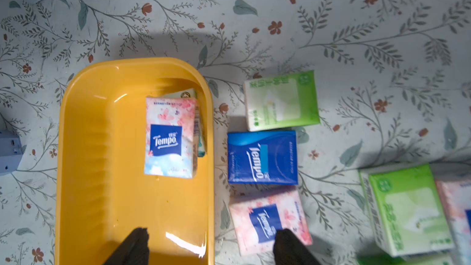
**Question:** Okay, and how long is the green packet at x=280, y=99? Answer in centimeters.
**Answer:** It's about 7.4 centimeters long.

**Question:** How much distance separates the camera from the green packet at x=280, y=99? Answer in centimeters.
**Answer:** Maybe 21.7 centimeters.

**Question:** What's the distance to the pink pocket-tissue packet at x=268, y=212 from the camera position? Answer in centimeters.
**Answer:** I'd say 21.3 centimeters.

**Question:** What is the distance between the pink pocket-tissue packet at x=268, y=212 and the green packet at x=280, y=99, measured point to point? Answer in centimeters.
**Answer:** Close to 11.1 centimeters.

